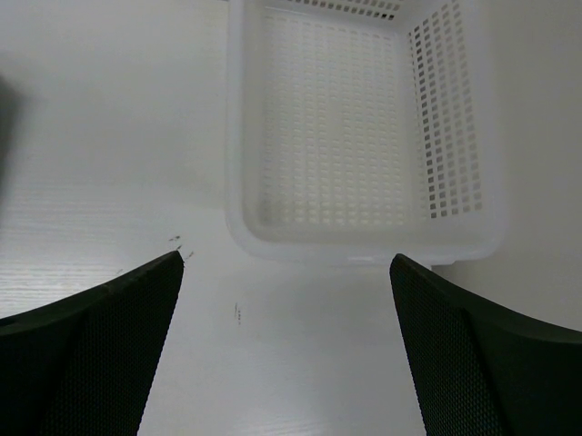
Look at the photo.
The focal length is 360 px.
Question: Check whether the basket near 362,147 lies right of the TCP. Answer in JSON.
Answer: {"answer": true}

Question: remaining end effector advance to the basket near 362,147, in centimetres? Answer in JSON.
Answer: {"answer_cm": 26.6}

